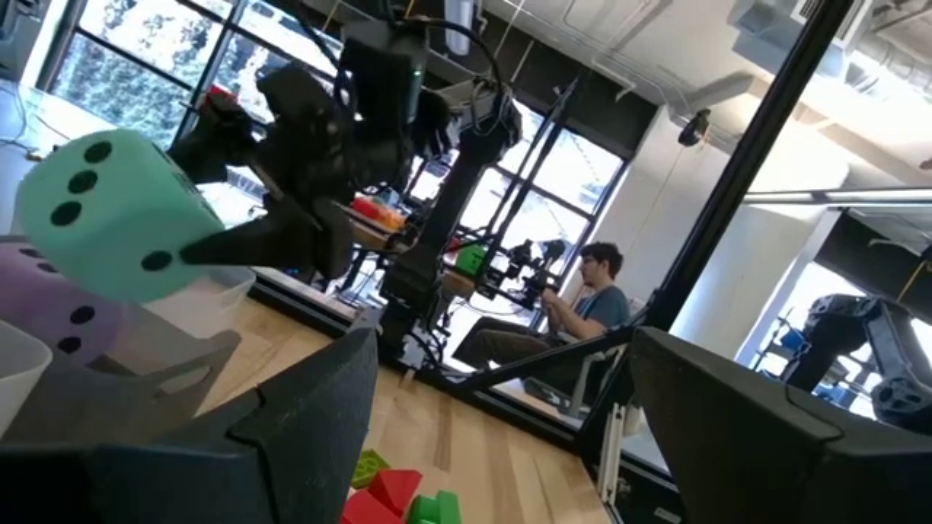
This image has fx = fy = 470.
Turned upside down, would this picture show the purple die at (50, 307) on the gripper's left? no
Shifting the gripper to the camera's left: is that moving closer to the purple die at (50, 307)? yes
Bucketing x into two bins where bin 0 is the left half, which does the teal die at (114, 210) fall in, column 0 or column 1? column 0
